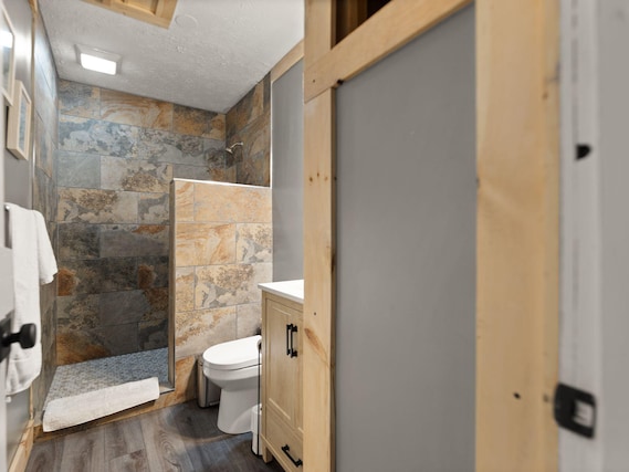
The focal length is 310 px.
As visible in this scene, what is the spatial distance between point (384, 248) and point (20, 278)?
1418mm

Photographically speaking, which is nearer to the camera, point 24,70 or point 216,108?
point 24,70

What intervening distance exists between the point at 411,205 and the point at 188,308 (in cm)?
203

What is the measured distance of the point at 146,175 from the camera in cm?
293

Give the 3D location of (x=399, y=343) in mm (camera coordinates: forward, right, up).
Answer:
(694, 187, -239)

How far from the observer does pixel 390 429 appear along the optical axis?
28.2 inches

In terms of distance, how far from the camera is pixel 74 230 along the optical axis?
102 inches

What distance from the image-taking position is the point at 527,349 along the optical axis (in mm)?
434

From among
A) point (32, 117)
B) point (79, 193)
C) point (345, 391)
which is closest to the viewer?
point (345, 391)

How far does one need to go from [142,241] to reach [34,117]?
1428 mm

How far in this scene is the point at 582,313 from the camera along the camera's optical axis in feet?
1.18

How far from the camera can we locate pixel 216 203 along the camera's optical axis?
233cm

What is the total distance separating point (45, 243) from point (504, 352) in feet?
5.98

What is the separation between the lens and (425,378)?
0.64 m

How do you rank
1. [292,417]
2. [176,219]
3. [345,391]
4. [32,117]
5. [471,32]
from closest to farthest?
1. [471,32]
2. [345,391]
3. [292,417]
4. [32,117]
5. [176,219]

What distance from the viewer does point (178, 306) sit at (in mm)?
2195

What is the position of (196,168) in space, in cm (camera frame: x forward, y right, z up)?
(320, -127, 72)

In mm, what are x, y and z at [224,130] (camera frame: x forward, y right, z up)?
(3330, -994, 1154)

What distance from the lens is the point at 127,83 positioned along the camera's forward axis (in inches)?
103

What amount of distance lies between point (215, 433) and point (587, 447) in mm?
2013

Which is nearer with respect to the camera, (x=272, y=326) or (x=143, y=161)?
(x=272, y=326)

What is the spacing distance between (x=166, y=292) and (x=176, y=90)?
6.35 feet

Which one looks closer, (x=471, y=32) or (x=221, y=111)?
(x=471, y=32)
